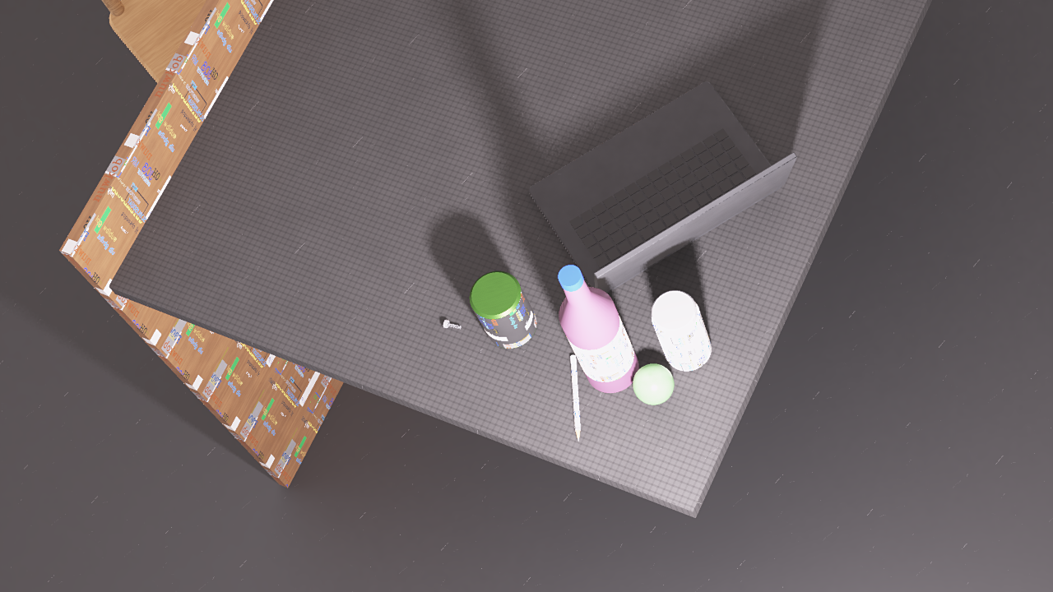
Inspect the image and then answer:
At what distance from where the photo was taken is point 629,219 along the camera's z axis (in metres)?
2.981

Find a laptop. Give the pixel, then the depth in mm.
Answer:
(656,187), 2993 mm

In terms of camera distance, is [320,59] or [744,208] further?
[320,59]

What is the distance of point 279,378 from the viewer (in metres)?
3.736

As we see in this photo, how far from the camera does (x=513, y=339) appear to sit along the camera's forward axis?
114.95 inches

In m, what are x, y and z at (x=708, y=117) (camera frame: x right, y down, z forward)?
(0.267, -0.261, 3.025)

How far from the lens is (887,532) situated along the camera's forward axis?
3617 mm

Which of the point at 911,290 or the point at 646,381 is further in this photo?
the point at 911,290

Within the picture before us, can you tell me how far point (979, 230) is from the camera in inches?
150.53

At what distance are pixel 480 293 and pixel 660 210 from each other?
0.302m

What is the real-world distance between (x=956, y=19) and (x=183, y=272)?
170.4cm

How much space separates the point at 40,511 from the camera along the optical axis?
157.60 inches

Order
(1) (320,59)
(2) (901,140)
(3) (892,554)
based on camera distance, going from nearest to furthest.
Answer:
(1) (320,59)
(3) (892,554)
(2) (901,140)

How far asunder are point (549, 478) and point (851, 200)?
780 millimetres

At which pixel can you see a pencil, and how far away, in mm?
(575,395), 2886 mm

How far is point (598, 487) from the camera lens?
148.45 inches

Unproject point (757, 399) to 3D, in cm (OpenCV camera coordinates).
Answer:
(42.2, 18.9, 377.7)

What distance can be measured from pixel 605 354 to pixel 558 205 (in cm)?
32.8

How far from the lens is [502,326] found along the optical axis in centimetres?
287.8
